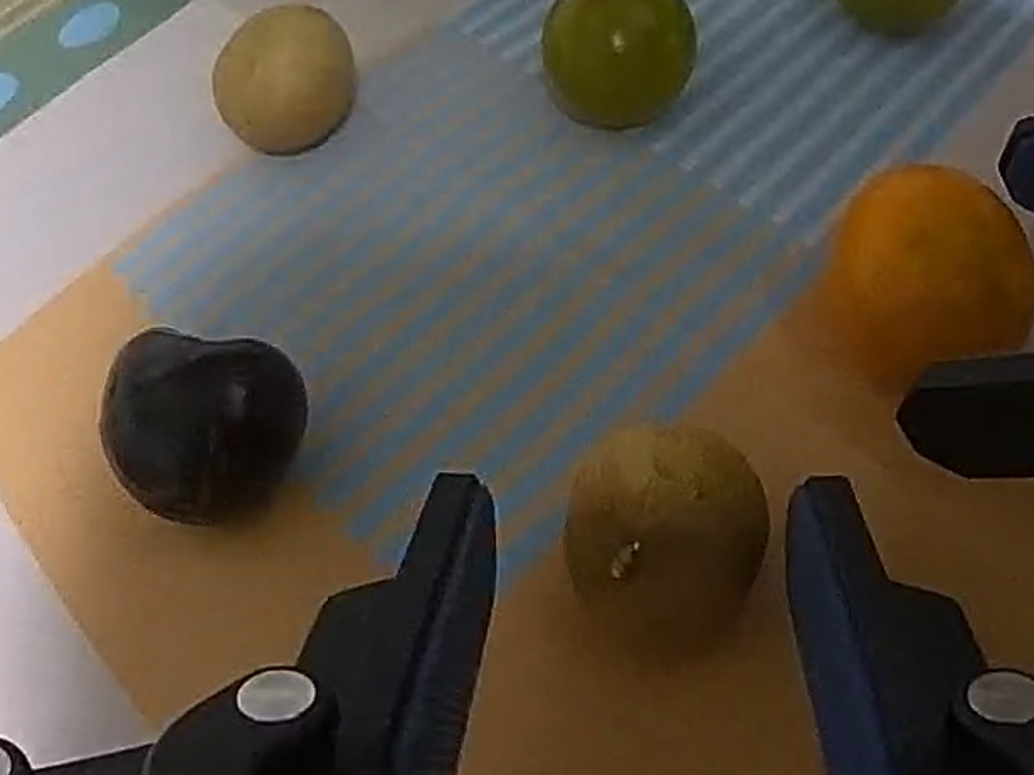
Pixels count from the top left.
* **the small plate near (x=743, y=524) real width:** Not found
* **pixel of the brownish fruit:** (x=663, y=558)
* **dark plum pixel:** (x=200, y=421)
